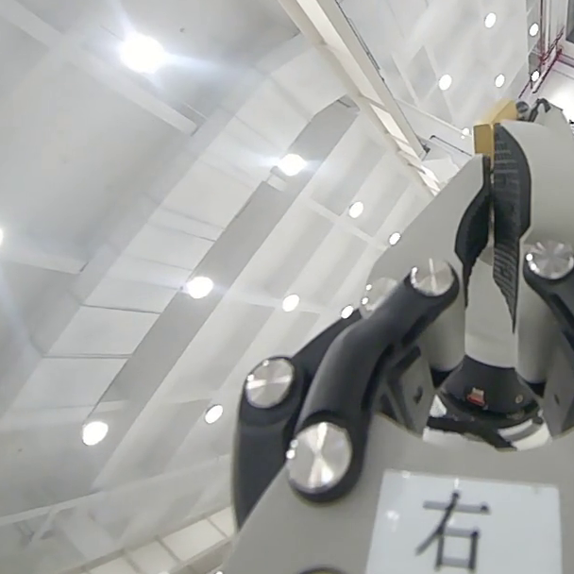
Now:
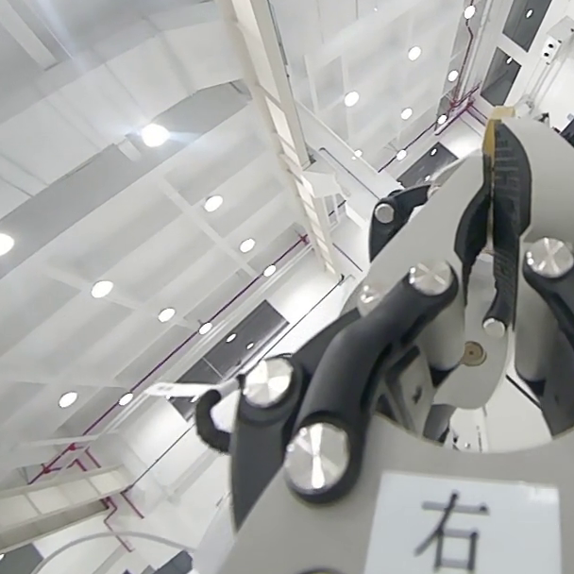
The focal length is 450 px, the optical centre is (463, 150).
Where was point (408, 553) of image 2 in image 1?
on the gripper
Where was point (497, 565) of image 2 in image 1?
on the gripper
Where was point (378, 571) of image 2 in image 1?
on the gripper
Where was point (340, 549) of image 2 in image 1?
on the gripper
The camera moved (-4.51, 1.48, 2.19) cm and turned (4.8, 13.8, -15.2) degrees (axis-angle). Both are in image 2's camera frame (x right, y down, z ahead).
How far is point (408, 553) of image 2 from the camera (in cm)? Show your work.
Same point in image 1: it moves with the camera, so can't triangulate
Estimated depth ≈ 5.6 cm
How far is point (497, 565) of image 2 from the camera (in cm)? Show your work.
Same point in image 1: it moves with the camera, so can't triangulate
Estimated depth ≈ 5.5 cm
